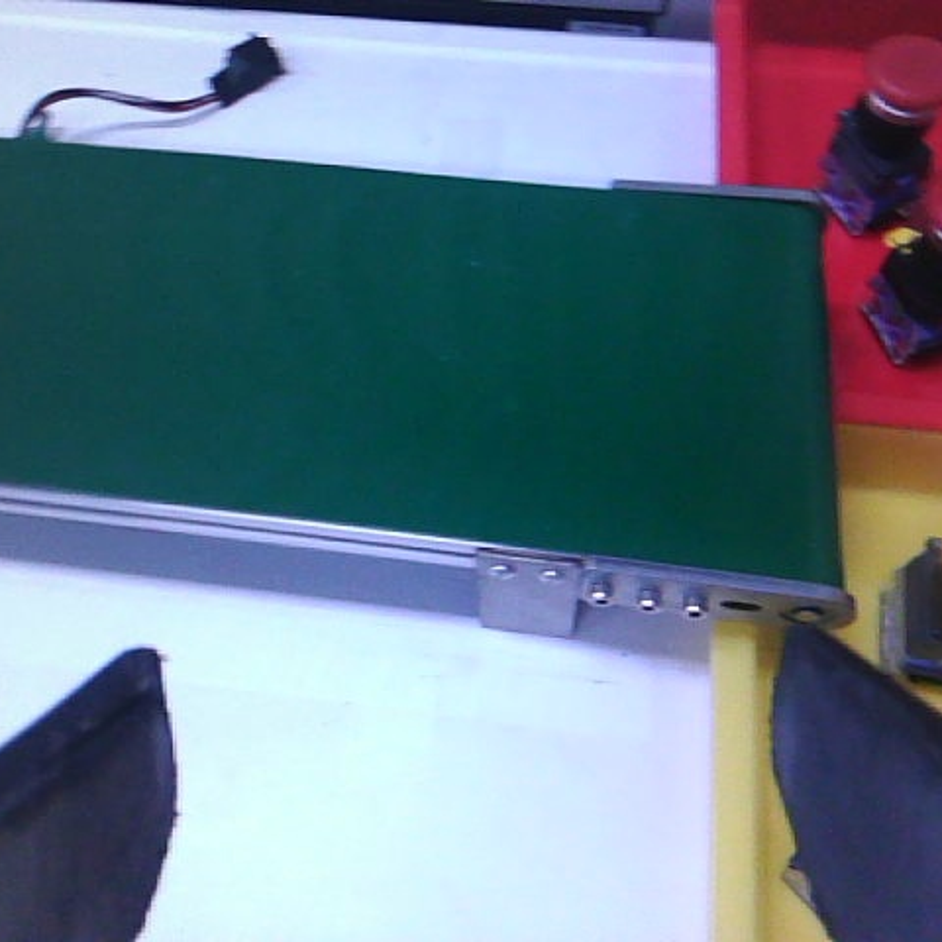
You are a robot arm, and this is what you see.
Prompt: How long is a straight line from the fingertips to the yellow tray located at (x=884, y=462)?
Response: 295 millimetres

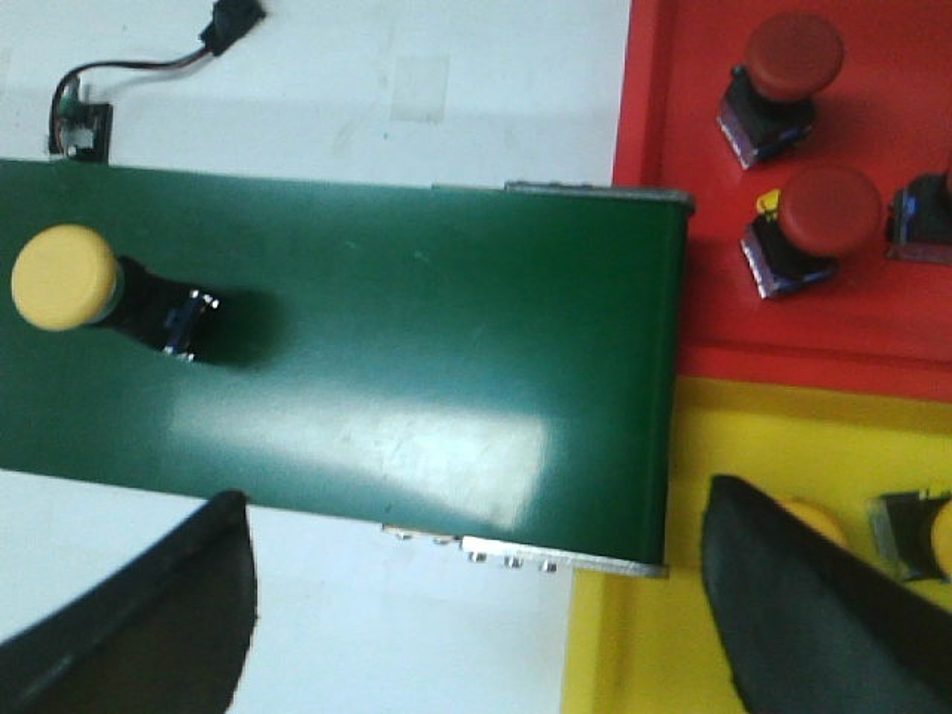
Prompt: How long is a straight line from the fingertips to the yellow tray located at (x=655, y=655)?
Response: 258 millimetres

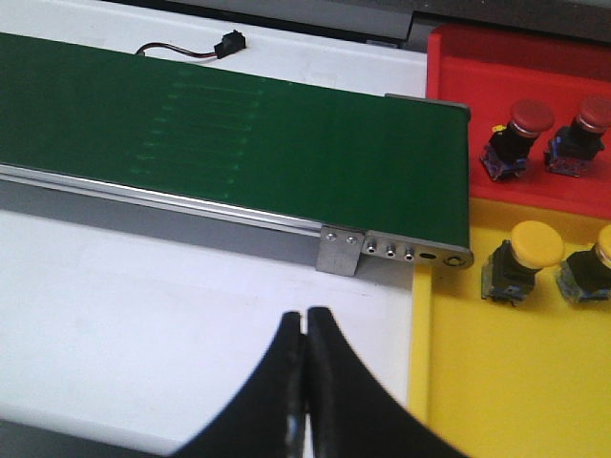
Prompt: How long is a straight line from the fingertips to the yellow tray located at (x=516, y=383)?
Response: 300 millimetres

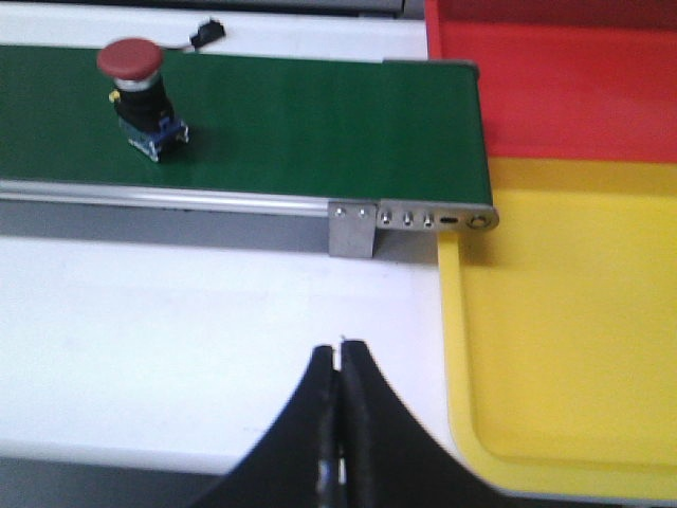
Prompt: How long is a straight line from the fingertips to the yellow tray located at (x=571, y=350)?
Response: 287 millimetres

